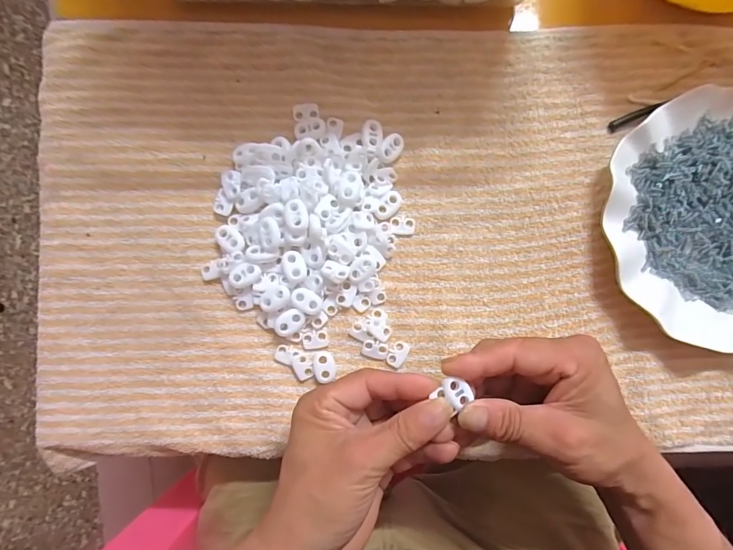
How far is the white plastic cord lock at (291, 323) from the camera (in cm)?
29.1
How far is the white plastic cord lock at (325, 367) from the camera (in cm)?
29.4
